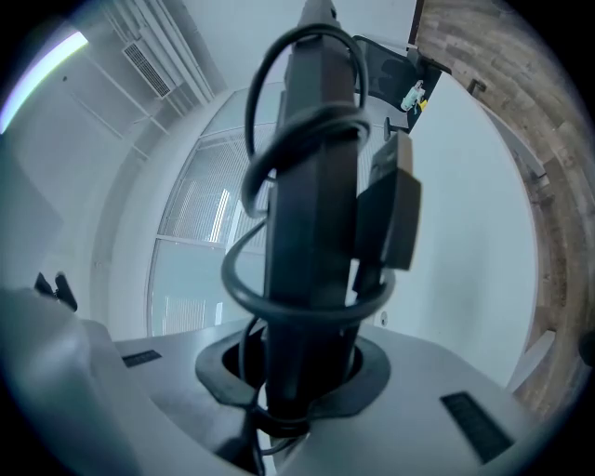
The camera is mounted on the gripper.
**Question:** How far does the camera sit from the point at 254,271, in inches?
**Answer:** Around 27.2 inches.

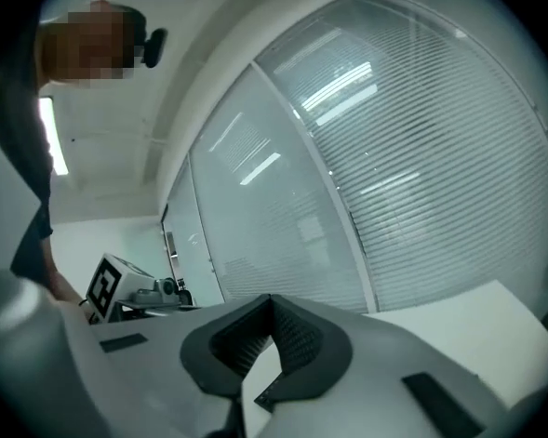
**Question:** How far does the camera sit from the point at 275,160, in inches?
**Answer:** Around 24.8 inches.

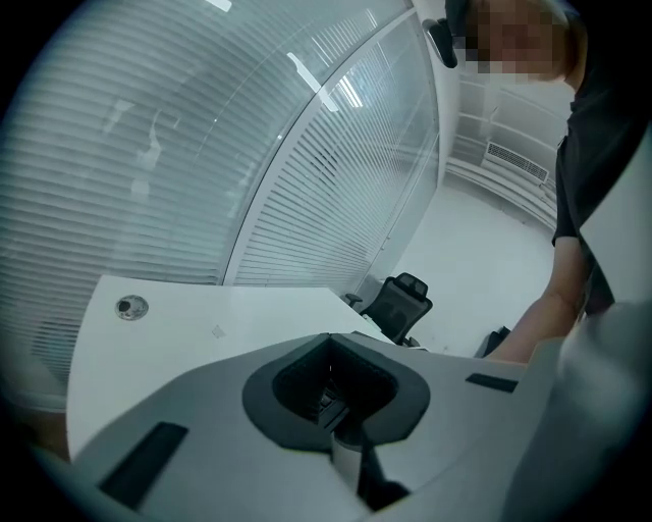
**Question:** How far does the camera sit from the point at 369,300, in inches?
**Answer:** Around 69.9 inches.

